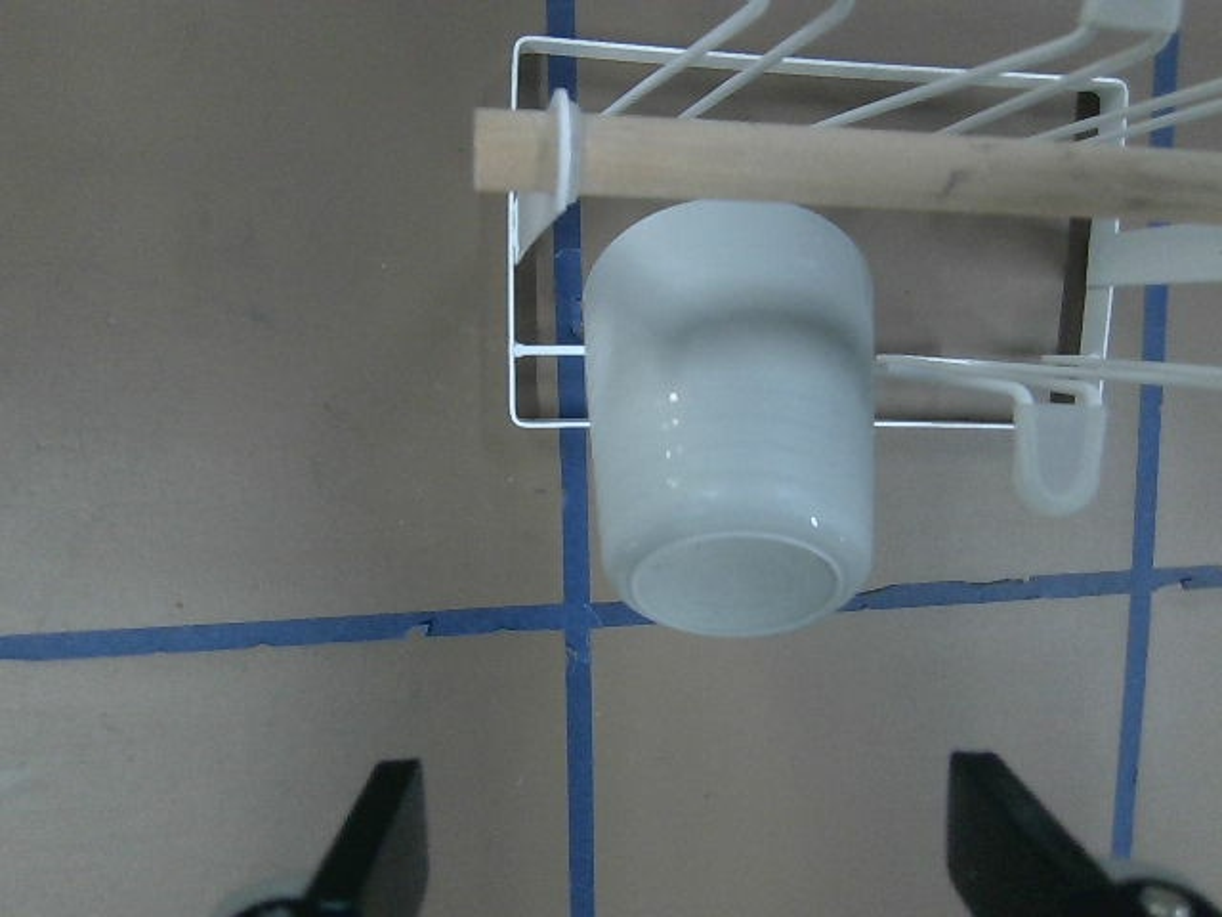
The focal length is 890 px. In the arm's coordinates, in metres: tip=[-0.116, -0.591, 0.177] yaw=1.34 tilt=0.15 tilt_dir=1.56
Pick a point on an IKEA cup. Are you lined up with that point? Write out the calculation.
IKEA cup: at (728, 306)
Spot straight below the gripper: (580, 574)
Offset right in the picture ≈ 0.021 m
Offset up in the picture ≈ 0.087 m
Picture right, in the arm's axes = (cos(yaw), sin(yaw)) = (cos(1.34), sin(1.34)) = (0.229, 0.973)
Picture up, in the arm's axes = (-sin(yaw), cos(yaw)) = (-0.973, 0.229)
Move = offset right × picture right + offset up × picture up = 0.021 × (0.229, 0.973) + 0.087 × (-0.973, 0.229) = (-0.080, 0.040) m
Target = tip + move = (-0.116, -0.591) + (-0.080, 0.040) = (-0.196, -0.551) m
Length of the move = √((-0.080)² + 0.040²) = 0.089 m
Lined up (within 0.02 m)? 0.089 ≥ 0.02, so no
